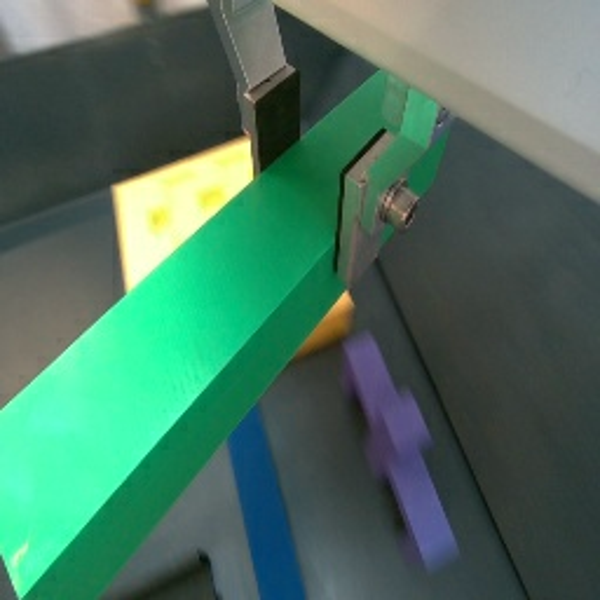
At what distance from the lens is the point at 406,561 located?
35.0 centimetres

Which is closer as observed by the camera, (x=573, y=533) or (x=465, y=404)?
(x=573, y=533)

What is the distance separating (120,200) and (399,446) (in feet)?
1.302

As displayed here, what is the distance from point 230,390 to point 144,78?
18.24 inches

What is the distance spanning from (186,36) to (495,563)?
56.9 cm

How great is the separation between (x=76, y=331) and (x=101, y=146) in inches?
7.79

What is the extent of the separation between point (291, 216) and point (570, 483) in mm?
333

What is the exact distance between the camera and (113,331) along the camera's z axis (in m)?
0.118

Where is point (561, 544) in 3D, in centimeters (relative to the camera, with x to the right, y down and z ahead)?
(23.6, 16.2, 31.9)

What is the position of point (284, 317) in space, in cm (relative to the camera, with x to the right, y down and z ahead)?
(-0.3, 0.5, 13.0)

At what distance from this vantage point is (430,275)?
42.6 centimetres

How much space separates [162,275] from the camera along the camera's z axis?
128 mm

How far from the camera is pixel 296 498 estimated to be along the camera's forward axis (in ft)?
1.232

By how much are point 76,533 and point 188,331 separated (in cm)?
5.0

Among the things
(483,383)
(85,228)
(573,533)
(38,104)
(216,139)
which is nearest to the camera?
(573,533)

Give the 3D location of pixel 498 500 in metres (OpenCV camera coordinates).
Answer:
(0.202, 0.149, 0.357)

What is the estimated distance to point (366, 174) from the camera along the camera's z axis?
0.115 metres

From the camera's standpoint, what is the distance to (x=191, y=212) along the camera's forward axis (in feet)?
1.501

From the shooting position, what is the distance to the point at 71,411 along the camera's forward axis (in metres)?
0.106

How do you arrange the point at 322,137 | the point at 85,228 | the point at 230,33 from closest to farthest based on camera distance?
the point at 230,33, the point at 322,137, the point at 85,228

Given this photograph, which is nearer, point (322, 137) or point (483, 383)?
point (322, 137)

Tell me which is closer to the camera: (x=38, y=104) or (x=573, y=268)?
(x=573, y=268)

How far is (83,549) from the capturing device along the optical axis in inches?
3.77
